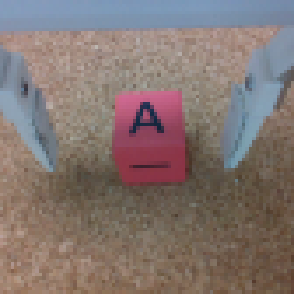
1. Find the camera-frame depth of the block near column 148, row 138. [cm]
Around 16.5 cm.
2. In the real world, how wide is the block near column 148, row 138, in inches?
1.2 in, roughly.
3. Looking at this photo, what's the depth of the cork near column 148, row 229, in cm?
Looks like 18.0 cm.
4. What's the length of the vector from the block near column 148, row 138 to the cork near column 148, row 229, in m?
Around 0.047 m, point to point.
